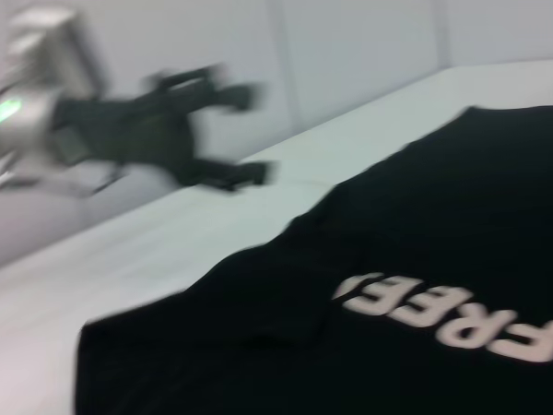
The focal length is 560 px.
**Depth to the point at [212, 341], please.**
Somewhere near 17.0 in.

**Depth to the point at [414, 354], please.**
Somewhere near 13.9 in.

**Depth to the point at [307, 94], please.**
Somewhere near 41.6 in.

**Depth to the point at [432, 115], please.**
Somewhere near 35.5 in.

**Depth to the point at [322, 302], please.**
Somewhere near 17.4 in.

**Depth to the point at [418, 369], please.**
Somewhere near 13.4 in.

